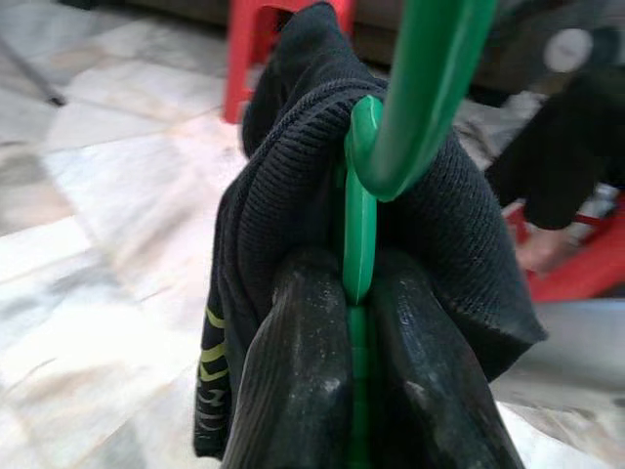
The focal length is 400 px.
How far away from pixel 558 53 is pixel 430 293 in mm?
1264

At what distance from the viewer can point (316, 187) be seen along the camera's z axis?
86mm

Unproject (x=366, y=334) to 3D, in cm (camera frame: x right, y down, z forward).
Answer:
(0.9, 1.8, 7.2)

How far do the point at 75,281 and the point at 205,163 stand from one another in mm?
445

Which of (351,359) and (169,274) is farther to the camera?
(169,274)

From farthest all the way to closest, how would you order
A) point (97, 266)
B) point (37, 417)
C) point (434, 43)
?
1. point (97, 266)
2. point (37, 417)
3. point (434, 43)

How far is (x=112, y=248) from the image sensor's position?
92.5cm

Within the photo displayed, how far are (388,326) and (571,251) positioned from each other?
1.076 metres

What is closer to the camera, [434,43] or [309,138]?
[434,43]

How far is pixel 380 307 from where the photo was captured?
0.224 feet

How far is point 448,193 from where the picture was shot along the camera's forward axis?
0.083 m

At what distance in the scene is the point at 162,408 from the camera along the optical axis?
76.9cm

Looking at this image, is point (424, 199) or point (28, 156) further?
point (28, 156)

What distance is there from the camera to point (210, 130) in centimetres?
117.6

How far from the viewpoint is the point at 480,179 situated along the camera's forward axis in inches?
3.52

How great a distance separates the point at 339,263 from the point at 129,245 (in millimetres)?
963

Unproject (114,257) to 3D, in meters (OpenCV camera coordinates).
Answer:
(-0.469, 0.053, 0.914)

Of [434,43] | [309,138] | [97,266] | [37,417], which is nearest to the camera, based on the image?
[434,43]

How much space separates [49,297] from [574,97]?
46.73 inches

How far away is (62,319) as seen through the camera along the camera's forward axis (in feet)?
2.704

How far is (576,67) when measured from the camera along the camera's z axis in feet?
3.406

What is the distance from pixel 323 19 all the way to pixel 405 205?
4.84 inches

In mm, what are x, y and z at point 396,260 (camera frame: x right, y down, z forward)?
(17, 5, 82)
